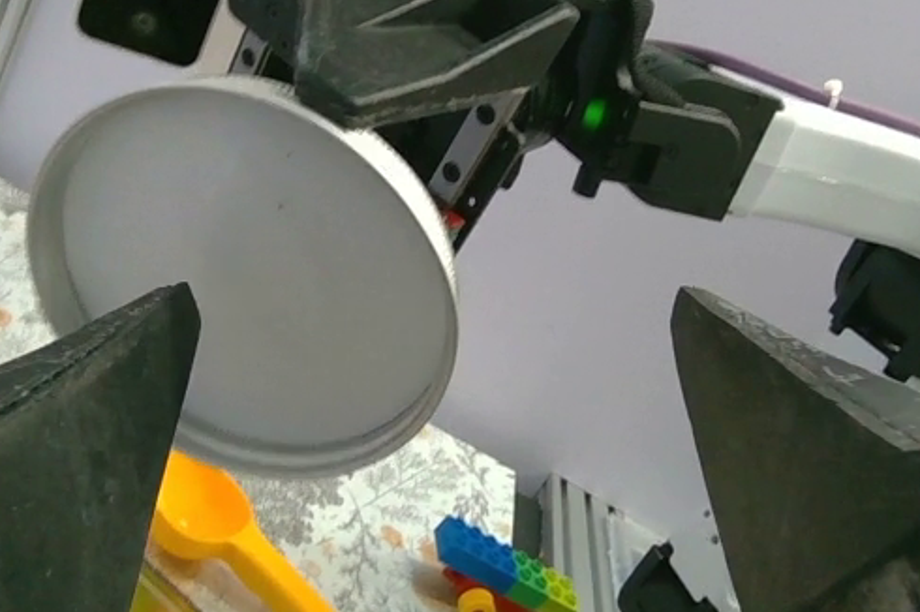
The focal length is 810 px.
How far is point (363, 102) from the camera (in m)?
0.136
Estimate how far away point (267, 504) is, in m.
0.612
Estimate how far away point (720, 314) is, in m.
0.125
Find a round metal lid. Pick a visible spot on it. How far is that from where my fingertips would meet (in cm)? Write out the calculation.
Where the fingertips would meet: pixel (429, 305), depth ~ 14.9 cm
Round metal lid: pixel (207, 190), depth ~ 15.2 cm
Ahead = object depth - fingertip depth = 15.2 - 14.9 = 0.3 cm
Right of the fingertips ~ -4.2 cm
Down from the fingertips ~ -2.1 cm
Straight-line distance = sqrt(ahead**2 + right**2 + down**2) = sqrt(0.3**2 + (-4.2)**2 + (-2.1)**2) = 4.7 cm
